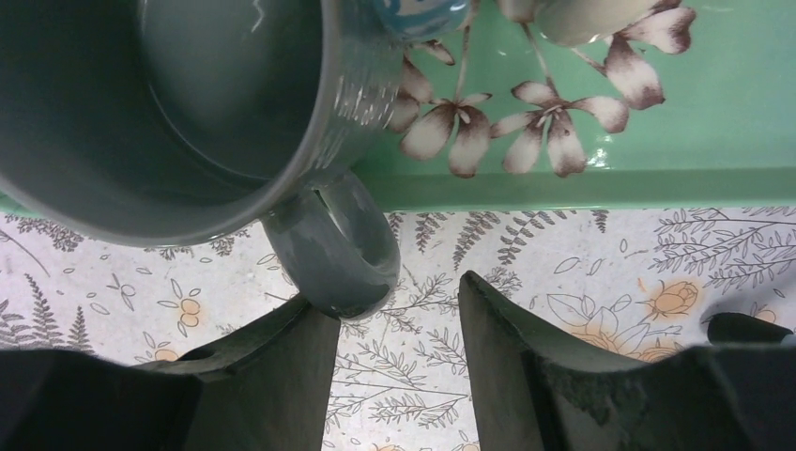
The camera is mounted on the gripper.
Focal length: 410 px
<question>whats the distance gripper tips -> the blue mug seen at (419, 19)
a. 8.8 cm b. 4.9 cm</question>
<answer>a</answer>
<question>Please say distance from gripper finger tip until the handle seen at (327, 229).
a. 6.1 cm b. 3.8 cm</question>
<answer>a</answer>
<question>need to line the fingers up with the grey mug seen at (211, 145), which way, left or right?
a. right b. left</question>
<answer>b</answer>
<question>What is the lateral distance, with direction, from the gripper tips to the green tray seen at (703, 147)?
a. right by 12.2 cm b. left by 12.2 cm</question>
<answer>a</answer>
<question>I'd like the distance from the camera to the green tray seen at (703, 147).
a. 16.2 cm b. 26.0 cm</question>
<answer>a</answer>
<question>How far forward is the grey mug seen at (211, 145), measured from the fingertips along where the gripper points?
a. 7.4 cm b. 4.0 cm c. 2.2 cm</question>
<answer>c</answer>
